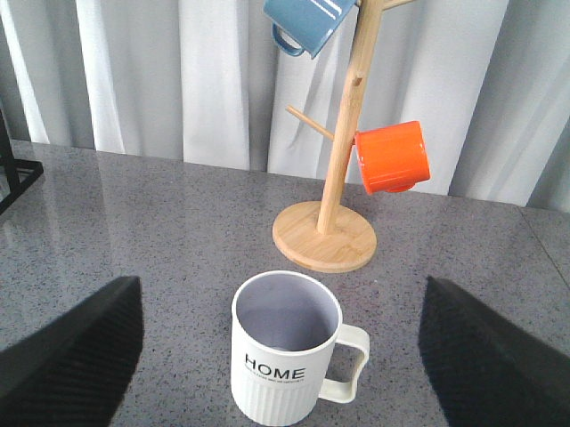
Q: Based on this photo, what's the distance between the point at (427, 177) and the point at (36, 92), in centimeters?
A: The distance is about 55.4 centimeters.
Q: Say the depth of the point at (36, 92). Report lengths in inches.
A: 25.2 inches from the camera.
